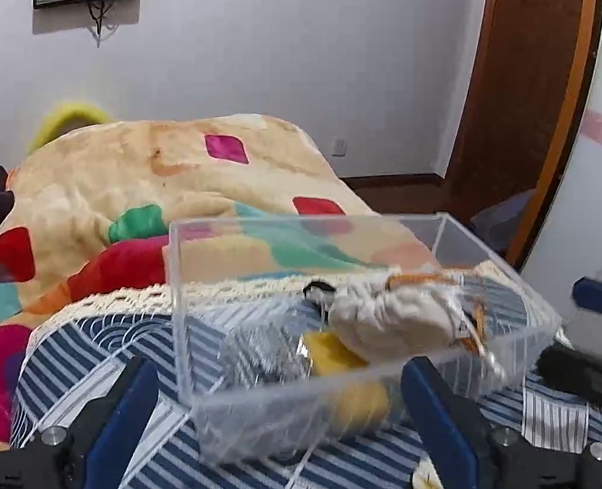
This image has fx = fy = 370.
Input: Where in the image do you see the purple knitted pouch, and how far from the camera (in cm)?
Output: Not in frame.
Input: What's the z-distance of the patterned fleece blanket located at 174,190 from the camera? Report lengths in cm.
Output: 58.2
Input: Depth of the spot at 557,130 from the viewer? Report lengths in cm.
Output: 102.5
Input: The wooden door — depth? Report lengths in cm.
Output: 154.9
